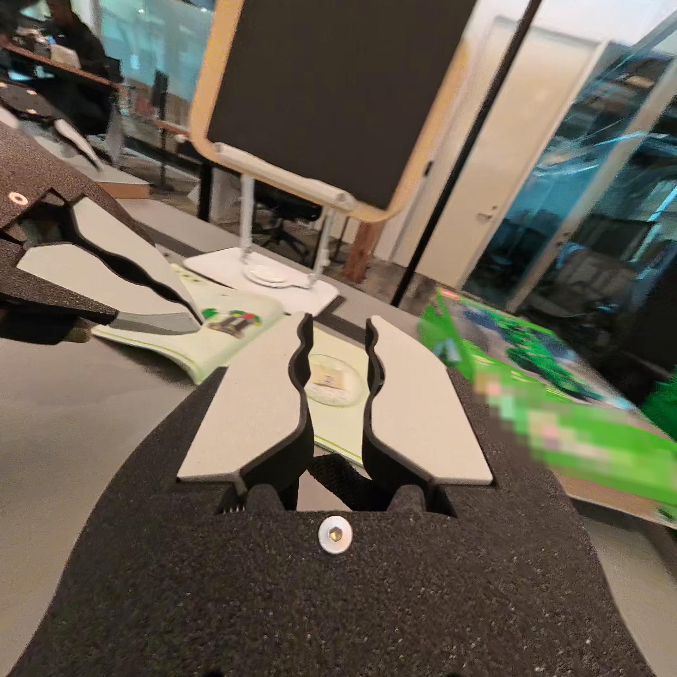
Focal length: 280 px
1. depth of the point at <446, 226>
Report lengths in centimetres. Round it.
Estimated at 344 centimetres.
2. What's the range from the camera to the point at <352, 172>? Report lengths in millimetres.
Depth: 370 millimetres.
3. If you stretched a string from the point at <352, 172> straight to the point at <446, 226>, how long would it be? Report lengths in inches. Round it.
Around 139 inches, point to point.
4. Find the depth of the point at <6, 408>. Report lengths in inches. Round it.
About 7 inches from the camera.
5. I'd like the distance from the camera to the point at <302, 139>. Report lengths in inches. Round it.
I'd estimate 15 inches.
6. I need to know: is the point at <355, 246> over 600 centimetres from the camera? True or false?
False.
